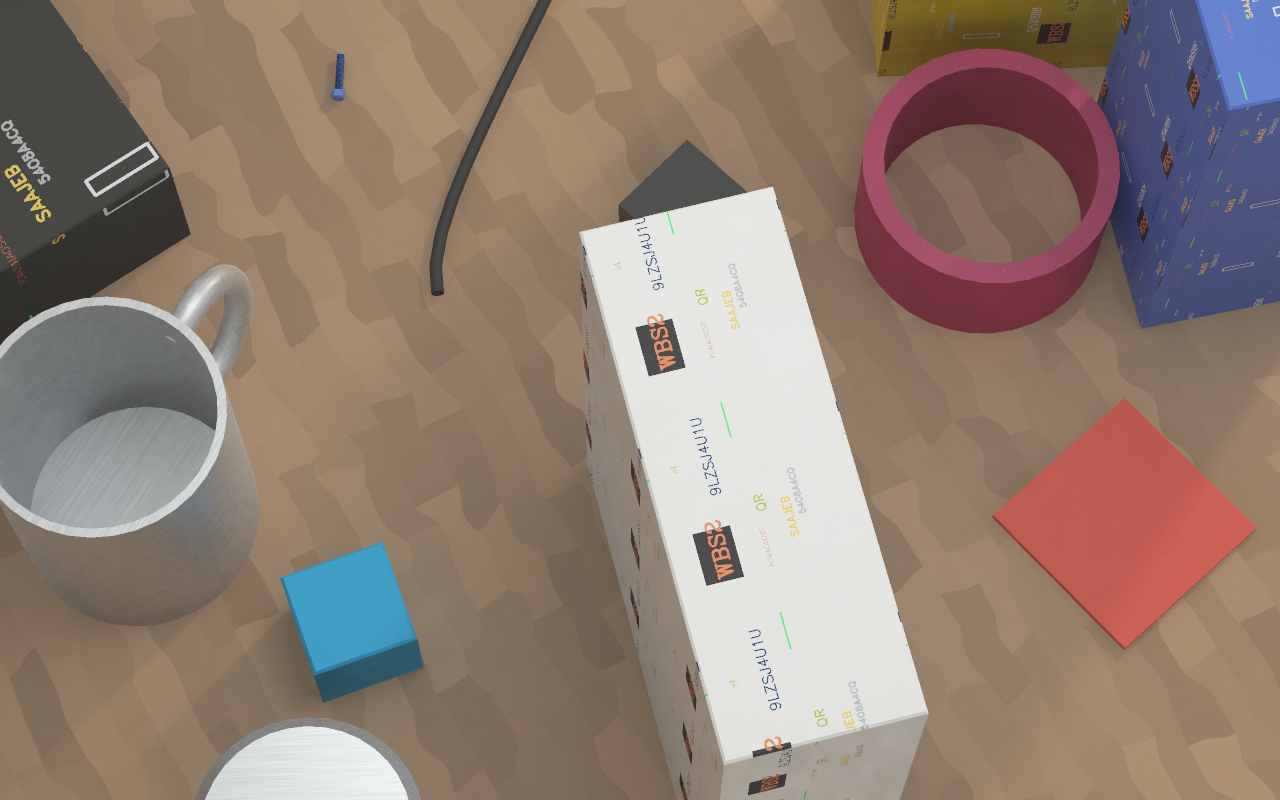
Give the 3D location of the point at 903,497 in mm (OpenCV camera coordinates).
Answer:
(94, 35, 1167)

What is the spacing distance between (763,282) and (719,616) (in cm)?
10.3

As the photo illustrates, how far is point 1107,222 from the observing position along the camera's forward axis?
115.8 cm

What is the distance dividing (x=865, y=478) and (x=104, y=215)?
284 millimetres

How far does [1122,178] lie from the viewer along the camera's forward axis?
117.1 cm

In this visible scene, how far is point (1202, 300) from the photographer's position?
1174mm

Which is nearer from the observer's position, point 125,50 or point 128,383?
point 128,383

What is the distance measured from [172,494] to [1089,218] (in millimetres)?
338

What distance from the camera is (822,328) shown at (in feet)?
3.902

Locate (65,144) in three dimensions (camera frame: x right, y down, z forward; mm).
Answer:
(-201, -89, 1147)

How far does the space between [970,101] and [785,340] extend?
26.7 centimetres

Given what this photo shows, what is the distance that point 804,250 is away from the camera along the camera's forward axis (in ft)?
3.937

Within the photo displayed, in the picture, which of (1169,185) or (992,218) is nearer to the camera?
(1169,185)

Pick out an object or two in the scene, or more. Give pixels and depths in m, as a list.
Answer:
- box (739, 514): 0.942 m
- mug (129, 451): 1.168 m

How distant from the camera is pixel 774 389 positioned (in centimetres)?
95.5

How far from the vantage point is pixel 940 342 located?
1188 mm

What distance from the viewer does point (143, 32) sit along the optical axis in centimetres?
123.0
